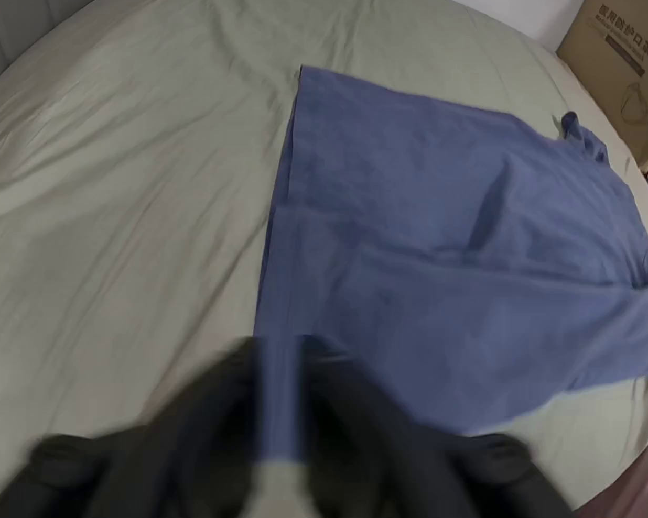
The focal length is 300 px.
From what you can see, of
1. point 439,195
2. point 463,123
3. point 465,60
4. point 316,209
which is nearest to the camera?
point 316,209

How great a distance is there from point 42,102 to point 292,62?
315 mm

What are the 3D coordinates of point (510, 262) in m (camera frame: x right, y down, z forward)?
(0.161, 0.008, 0.229)

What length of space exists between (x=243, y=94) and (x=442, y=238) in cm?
23.1

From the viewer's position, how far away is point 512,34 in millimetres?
633

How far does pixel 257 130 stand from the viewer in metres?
0.242

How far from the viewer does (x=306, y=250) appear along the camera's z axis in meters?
0.203

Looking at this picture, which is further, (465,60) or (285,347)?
(465,60)

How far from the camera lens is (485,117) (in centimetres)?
31.2

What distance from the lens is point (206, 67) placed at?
0.268 metres

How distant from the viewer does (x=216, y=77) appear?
0.263 m

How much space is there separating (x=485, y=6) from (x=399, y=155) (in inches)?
37.69

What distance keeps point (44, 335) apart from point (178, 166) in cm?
16.8

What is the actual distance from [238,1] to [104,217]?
1.482 feet

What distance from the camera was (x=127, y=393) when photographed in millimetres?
143

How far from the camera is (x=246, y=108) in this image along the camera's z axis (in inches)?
9.89

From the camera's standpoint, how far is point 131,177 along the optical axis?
0.650 ft

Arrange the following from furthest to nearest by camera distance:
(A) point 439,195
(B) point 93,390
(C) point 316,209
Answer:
(A) point 439,195
(C) point 316,209
(B) point 93,390

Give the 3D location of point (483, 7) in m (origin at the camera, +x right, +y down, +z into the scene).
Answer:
(0.576, -0.789, 0.660)

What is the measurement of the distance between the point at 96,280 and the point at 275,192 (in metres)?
0.146

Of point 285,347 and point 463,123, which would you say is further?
point 463,123

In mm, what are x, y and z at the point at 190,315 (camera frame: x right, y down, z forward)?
(-81, 37, 171)

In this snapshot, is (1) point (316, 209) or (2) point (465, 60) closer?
(1) point (316, 209)
